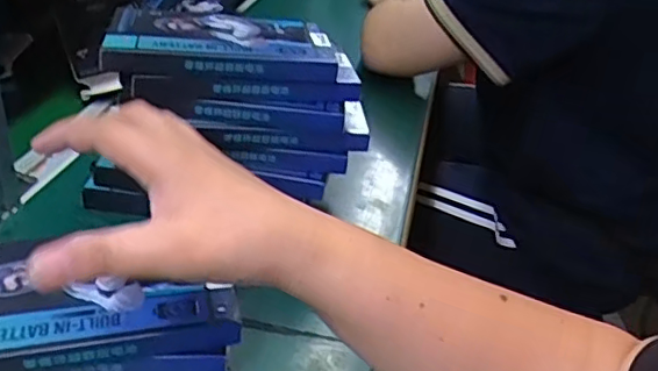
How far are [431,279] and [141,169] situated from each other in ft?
0.500

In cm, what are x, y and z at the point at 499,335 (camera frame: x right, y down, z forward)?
(8.2, 7.2, 31.7)

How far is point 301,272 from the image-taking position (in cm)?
31.0

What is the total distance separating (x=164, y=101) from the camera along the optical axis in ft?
1.559

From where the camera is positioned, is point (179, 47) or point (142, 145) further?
point (179, 47)

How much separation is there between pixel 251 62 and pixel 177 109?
66 millimetres

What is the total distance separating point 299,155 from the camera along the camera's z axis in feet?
1.630

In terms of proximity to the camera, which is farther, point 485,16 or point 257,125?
point 485,16

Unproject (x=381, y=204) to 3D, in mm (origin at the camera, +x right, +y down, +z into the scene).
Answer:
(46, 16, 568)

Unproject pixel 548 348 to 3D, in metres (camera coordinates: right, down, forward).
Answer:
(0.105, 0.078, 0.314)

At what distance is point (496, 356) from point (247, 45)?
0.286m

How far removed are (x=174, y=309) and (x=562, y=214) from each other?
0.670 m

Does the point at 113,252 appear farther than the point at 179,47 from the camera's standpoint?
No

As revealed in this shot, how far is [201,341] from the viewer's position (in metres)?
0.365

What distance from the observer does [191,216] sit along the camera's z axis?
298 millimetres

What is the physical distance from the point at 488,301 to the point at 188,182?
6.25 inches

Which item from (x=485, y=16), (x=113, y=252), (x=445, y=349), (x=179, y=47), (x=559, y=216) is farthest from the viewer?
(x=559, y=216)

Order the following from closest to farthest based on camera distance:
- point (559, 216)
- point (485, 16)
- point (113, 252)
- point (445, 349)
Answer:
point (113, 252) → point (445, 349) → point (485, 16) → point (559, 216)

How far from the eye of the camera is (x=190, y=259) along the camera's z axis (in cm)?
29.0

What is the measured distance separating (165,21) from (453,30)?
0.329 meters

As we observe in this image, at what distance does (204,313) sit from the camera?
365mm

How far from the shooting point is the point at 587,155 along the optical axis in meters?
1.042

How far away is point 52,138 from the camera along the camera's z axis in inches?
13.04
